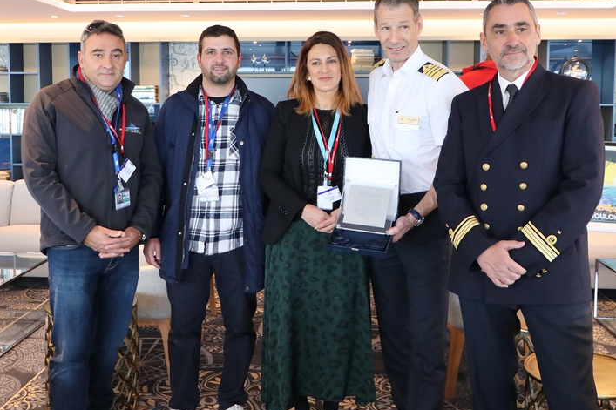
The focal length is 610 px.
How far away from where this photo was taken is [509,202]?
2.01 meters

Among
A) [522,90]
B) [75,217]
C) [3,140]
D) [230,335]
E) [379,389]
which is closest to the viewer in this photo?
[522,90]

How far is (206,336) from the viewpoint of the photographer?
441 cm

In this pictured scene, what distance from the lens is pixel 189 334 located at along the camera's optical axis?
9.50ft

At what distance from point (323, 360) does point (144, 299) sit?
1.21 metres

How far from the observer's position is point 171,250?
109 inches

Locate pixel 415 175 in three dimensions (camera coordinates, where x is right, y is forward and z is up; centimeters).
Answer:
(45, 255, 12)

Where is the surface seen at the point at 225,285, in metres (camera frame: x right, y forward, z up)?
(-0.39, 2.89, -0.38)

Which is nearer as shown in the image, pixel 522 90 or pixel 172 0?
pixel 522 90

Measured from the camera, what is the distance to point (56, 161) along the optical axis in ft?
8.27

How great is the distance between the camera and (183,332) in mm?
2884

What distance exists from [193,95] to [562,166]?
1.65 m

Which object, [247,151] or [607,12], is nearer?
[247,151]

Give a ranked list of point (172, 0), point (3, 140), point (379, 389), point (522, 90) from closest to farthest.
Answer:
point (522, 90) < point (379, 389) < point (172, 0) < point (3, 140)

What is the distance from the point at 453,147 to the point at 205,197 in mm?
1176

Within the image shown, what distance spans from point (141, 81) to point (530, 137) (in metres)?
7.56

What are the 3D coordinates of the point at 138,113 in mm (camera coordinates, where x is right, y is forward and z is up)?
(-766, 2757, 413)

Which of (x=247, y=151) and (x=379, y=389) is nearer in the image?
(x=247, y=151)

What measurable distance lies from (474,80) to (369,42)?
504cm

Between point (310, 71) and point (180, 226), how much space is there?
0.91 meters

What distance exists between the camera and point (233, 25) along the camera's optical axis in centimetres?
824

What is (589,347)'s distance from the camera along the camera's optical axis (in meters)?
1.96

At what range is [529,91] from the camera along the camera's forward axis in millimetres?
1994
